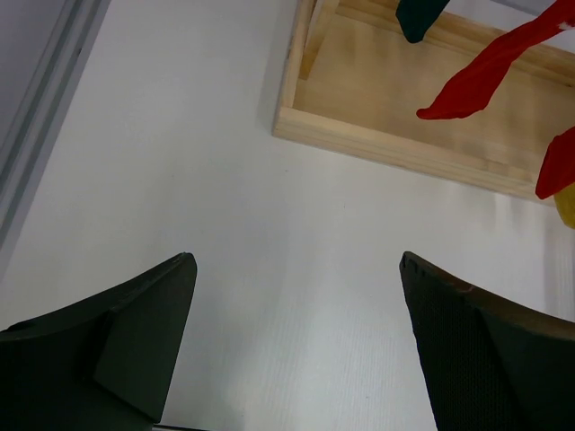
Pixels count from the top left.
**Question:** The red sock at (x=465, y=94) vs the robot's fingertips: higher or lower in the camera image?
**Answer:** higher

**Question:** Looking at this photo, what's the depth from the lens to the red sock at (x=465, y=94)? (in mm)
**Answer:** 315 millimeters

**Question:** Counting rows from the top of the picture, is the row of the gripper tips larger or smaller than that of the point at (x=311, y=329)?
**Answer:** smaller

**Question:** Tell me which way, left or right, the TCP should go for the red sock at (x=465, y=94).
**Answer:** right

